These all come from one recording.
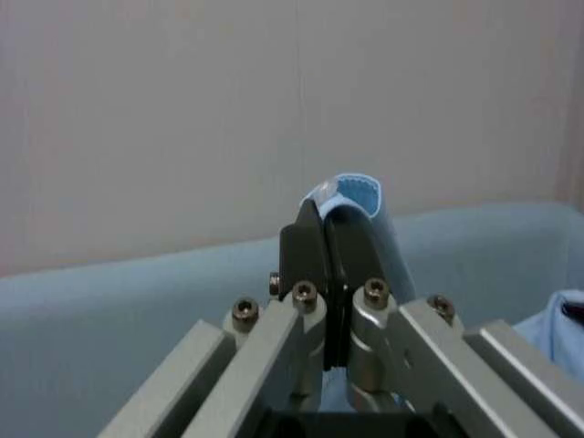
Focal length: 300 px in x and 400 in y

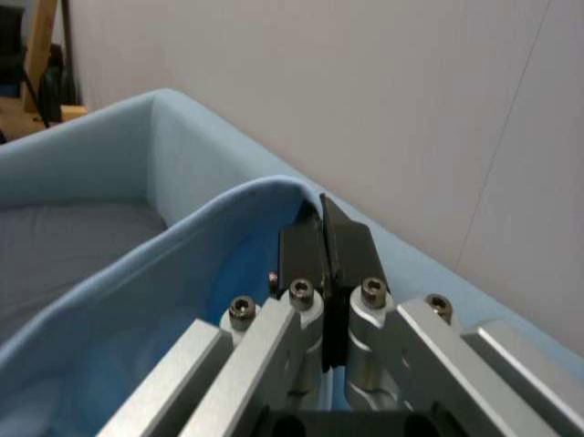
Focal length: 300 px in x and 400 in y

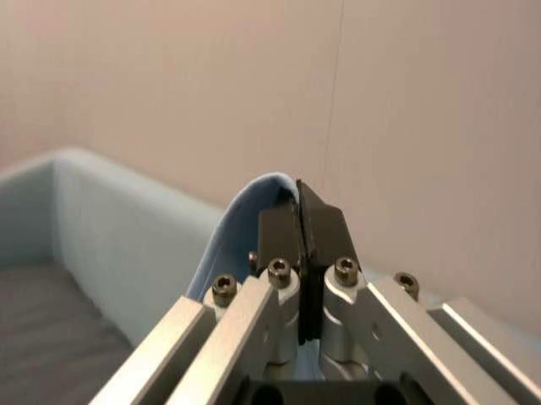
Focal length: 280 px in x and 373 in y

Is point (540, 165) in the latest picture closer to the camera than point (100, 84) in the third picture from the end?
yes

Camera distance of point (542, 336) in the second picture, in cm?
43.8 cm

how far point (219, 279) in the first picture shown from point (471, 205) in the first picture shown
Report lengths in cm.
65.8 cm

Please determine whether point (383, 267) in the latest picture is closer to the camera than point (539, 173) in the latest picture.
no

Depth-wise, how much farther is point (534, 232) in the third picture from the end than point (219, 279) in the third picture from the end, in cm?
9.0 cm

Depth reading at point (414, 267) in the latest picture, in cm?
49.5 cm

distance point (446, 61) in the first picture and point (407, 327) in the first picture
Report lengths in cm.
75.0 cm

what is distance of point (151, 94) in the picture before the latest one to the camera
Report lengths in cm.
116.5 cm

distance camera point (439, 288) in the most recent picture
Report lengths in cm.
47.5 cm

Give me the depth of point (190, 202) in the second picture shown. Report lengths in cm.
103.8 cm

